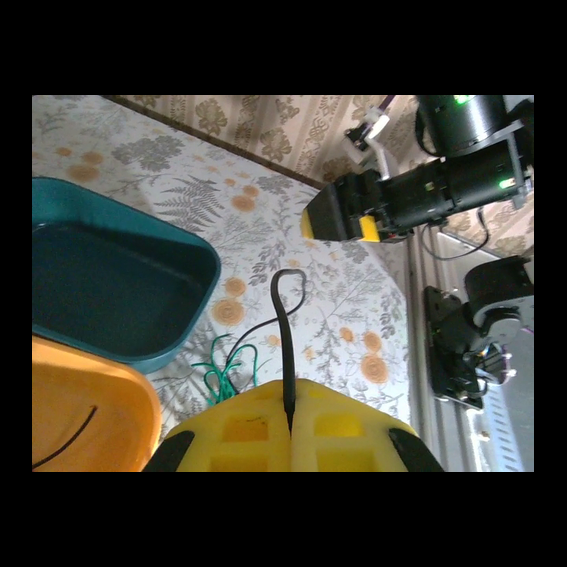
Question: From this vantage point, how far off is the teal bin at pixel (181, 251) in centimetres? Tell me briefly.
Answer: 36.4 centimeters, roughly.

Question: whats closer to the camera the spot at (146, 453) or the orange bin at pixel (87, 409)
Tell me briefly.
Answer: The closer one is the spot at (146, 453).

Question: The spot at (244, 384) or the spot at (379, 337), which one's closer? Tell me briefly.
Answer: That would be the spot at (244, 384).

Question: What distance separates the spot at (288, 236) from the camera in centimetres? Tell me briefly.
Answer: I'd say 49.9 centimeters.

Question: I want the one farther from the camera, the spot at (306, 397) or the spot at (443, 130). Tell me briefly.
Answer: The spot at (443, 130) lies farther out.

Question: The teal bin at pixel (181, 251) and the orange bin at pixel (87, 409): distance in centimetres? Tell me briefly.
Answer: Approximately 18.5 centimeters.

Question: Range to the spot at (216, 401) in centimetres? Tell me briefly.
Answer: Maybe 31.2 centimeters.

